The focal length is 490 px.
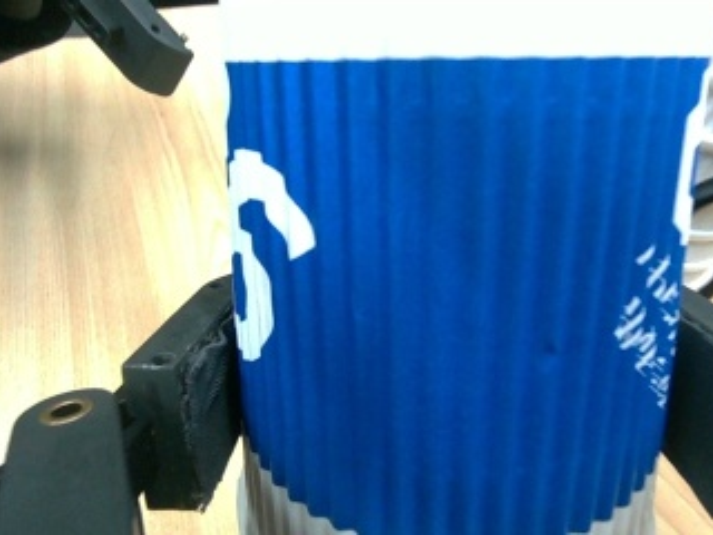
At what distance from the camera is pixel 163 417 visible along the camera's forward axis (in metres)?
0.066

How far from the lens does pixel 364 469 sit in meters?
0.058

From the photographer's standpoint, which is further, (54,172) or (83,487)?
(54,172)

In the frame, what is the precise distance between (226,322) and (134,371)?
0.056 feet

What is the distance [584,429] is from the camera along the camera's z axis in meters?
0.055

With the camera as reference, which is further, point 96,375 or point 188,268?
point 188,268

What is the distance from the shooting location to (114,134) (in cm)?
32.3

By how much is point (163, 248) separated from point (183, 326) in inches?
7.90

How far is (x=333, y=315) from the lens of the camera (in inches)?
2.15

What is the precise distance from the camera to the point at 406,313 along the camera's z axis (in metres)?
0.051

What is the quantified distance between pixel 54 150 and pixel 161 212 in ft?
0.303

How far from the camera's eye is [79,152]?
30.9 cm

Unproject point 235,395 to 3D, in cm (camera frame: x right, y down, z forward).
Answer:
(-1.9, 2.1, 8.0)

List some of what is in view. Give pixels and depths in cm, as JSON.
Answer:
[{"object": "single blue paper cup", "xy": [460, 268], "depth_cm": 4.9}]

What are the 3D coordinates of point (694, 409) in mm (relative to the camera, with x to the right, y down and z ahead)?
(51, 21, 69)

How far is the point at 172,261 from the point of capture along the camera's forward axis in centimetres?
25.5

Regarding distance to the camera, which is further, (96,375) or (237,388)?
(96,375)

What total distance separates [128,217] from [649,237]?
0.275 metres
